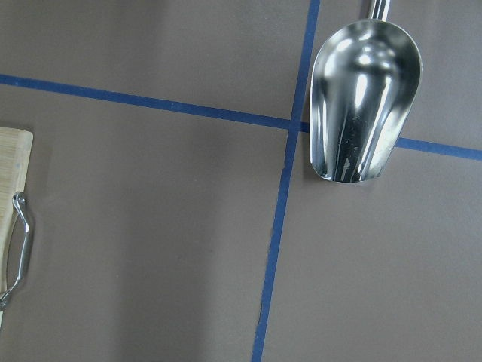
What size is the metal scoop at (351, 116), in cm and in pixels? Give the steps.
Real size ≈ 14.5 cm
Opposite edges: (330, 180), (384, 20)
Size in pixels = √((384 - 330)² + (180 - 20)²) = 169 px
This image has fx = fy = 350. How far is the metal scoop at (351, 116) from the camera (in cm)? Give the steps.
Depth = focal length × real size / size in pixels = 350 × 14.5 / 169 = 30.0 cm
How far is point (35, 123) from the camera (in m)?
0.348
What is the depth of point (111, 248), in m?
0.345
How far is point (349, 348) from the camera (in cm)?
34.1
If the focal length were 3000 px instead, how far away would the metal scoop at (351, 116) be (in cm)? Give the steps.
Depth = focal length × real size / size in pixels = 3000 × 14.5 / 169 = 257.4 cm
